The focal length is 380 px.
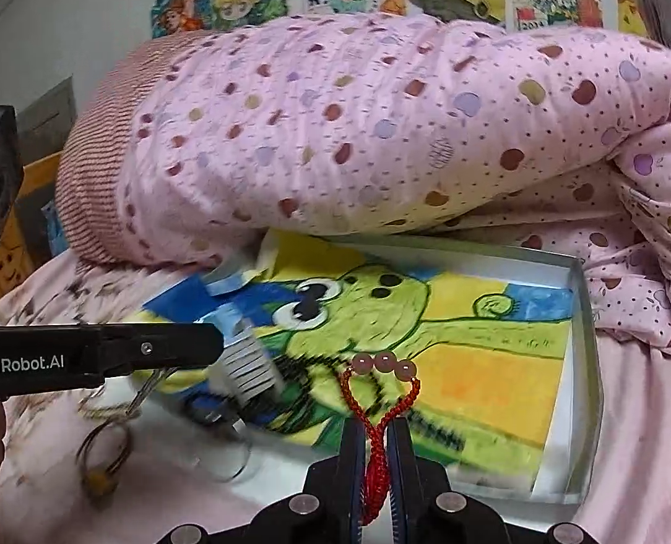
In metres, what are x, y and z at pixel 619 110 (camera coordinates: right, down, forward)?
(0.193, -0.126, 0.198)

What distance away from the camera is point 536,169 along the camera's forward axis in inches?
10.10

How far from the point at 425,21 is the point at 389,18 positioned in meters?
0.05

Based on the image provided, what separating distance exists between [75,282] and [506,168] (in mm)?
590

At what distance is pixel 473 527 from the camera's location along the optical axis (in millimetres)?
58

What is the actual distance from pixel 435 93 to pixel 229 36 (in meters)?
0.39

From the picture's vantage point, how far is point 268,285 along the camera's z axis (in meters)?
0.41

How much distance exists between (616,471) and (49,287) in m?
0.73

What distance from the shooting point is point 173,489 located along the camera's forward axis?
19.7cm

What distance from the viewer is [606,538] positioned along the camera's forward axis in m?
0.12

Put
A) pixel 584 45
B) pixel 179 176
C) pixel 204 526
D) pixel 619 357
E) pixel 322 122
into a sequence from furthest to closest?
pixel 179 176 → pixel 322 122 → pixel 619 357 → pixel 584 45 → pixel 204 526

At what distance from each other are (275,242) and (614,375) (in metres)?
0.35

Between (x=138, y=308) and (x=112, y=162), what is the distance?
0.20 metres

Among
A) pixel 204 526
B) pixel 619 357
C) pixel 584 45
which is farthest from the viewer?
pixel 619 357

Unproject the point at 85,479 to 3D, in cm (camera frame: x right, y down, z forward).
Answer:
(-17.7, 13.1, 19.1)

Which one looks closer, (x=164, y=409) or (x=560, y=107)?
(x=560, y=107)

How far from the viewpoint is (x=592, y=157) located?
241 mm

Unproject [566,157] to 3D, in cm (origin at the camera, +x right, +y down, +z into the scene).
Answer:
(16.9, -9.4, 24.1)

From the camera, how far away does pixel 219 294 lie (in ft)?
1.25

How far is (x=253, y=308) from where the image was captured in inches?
14.68

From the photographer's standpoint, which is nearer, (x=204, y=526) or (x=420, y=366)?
(x=204, y=526)

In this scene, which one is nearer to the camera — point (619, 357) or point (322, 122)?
point (619, 357)

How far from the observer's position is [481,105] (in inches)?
9.45
